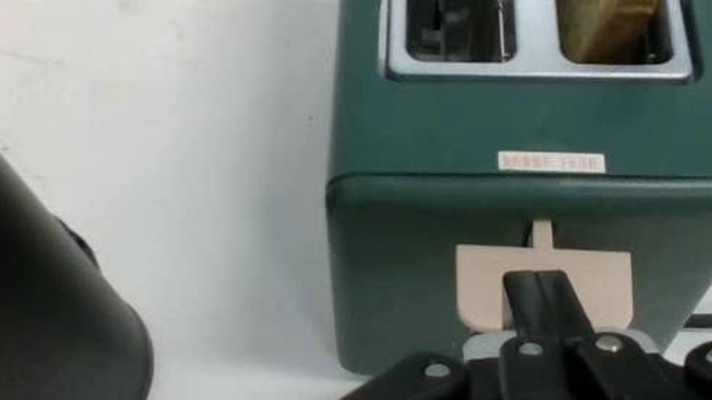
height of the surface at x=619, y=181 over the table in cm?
15.7 cm

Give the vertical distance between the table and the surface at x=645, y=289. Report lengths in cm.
10.2 cm

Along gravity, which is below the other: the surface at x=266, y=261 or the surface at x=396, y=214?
the surface at x=266, y=261

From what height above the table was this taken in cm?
36.2 cm

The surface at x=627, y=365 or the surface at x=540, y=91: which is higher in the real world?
the surface at x=627, y=365

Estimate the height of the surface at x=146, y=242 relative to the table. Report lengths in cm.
0.0 cm

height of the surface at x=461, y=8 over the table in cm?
8.5 cm

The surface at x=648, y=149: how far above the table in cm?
15.9 cm

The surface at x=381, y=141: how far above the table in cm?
15.8 cm

